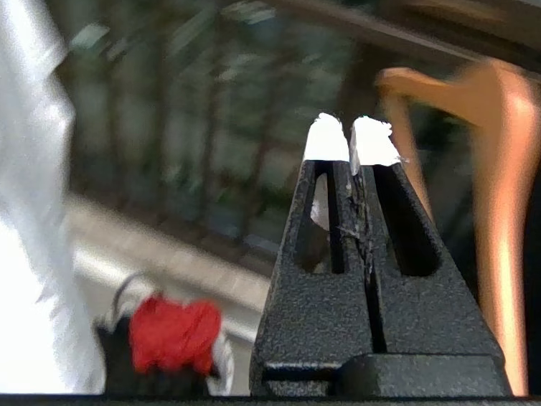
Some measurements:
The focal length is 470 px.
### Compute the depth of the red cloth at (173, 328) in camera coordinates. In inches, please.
43.0 inches.

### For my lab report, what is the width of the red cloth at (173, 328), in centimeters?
19.9 centimeters.

